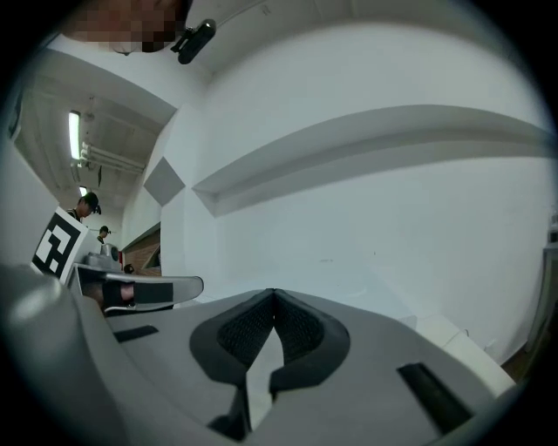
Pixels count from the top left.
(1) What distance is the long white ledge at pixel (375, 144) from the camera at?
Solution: approximately 42.2 cm
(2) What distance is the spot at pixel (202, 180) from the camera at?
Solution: approximately 59.1 cm
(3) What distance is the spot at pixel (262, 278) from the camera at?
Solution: approximately 55.9 cm
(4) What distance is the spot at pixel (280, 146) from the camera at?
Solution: approximately 46.3 cm
